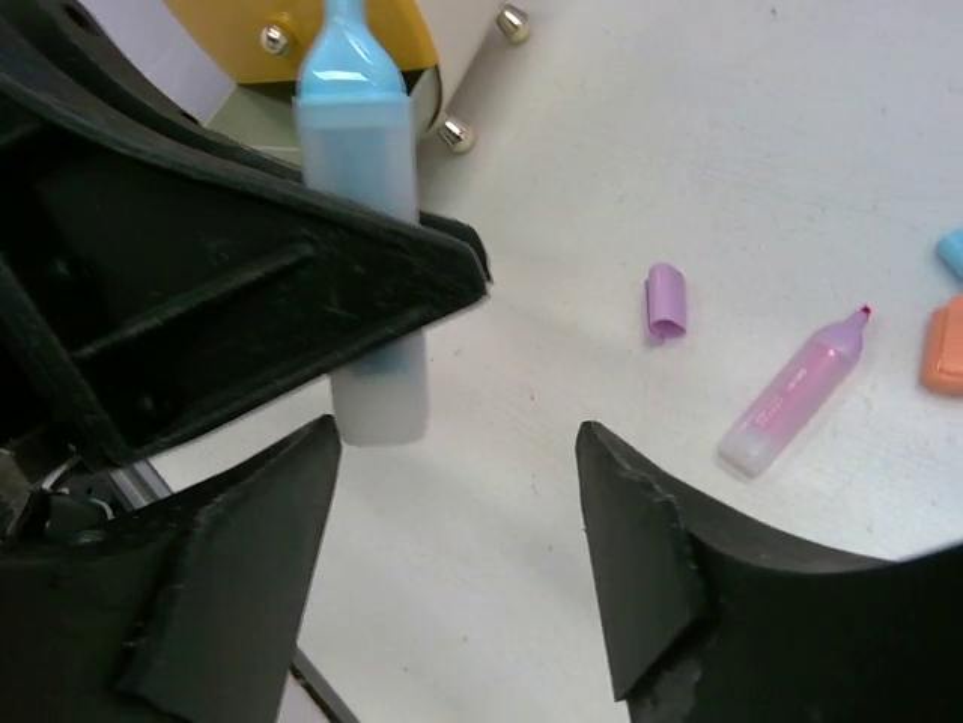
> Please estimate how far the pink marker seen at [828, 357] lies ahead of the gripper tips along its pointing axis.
4.1 inches.
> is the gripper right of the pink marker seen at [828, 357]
No.
